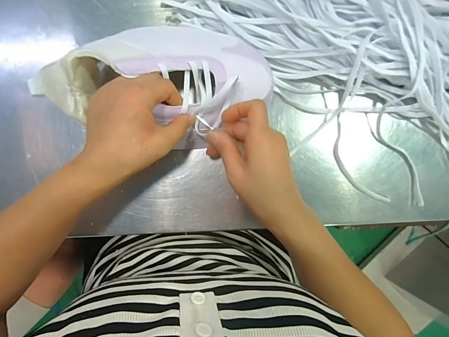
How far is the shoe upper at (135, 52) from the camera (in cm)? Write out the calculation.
Edge pixels: (28, 80), (273, 89)
True size ~ 28.2 cm
Size in the image = sqrt((273 - 28)**2 + (89 - 80)**2) = 245 px
Focal length ~ 290 px
Distance from the camera = focal length * true size / size in the image = 290 * 28.2 / 245 = 33.4 cm
